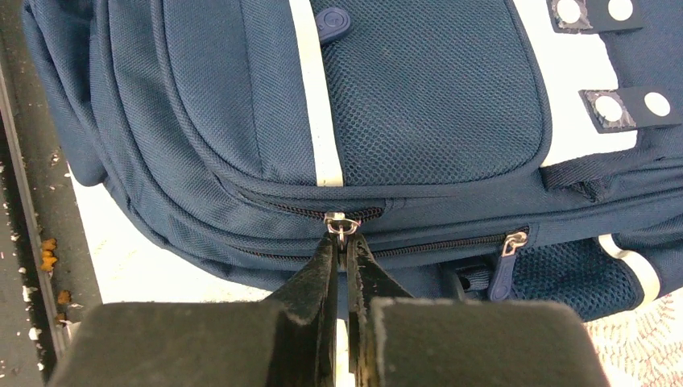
[INFO] the spot at 4,229 observed depth: 0.226 m
[INFO] the spot at 594,250 depth beyond the spot at 142,75: 0.047 m
[INFO] lens-to-spot at 342,60 distance: 0.139 m
[INFO] distance the spot at 4,229 to the spot at 594,250: 0.360 m
[INFO] range to the spot at 336,125: 0.129 m
[INFO] sensor-to-spot at 615,234 distance: 0.185 m
[INFO] the spot at 318,23 camera depth: 0.140 m
